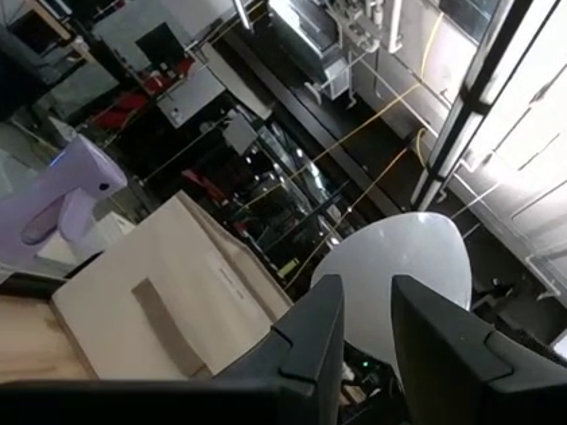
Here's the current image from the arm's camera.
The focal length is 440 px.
Camera-to-spot at pixel (229,174) range?
A. 5.4 metres
B. 1.2 metres
C. 2.0 metres
D. 3.3 metres
Answer:
A. 5.4 metres
Next: the spot at pixel (468,191) or the spot at pixel (461,371), which is closer to the camera?
A. the spot at pixel (468,191)
B. the spot at pixel (461,371)
Answer:
B. the spot at pixel (461,371)
Taking depth into account, what's the distance between the spot at pixel (4,61) and the spot at pixel (461,371)?
A. 1.0 metres
B. 4.0 metres
C. 2.5 metres
D. 1.5 metres
Answer:
B. 4.0 metres
Which sits closer to the camera, the spot at pixel (24,128) or the spot at pixel (4,61), in this frame?
A. the spot at pixel (24,128)
B. the spot at pixel (4,61)
Answer:
B. the spot at pixel (4,61)
What's the z-distance of the spot at pixel (406,186) from the camera?
A. 5.4 metres
B. 19.5 metres
C. 12.7 metres
D. 8.3 metres
Answer:
A. 5.4 metres
The spot at pixel (290,89) from the spot at pixel (406,186), distance?
A. 1.2 metres
B. 5.4 metres
C. 3.2 metres
D. 2.0 metres
Answer:
D. 2.0 metres
distance the spot at pixel (468,191) and the spot at pixel (229,174)
A. 4.2 metres
B. 2.1 metres
C. 2.9 metres
Answer:
C. 2.9 metres
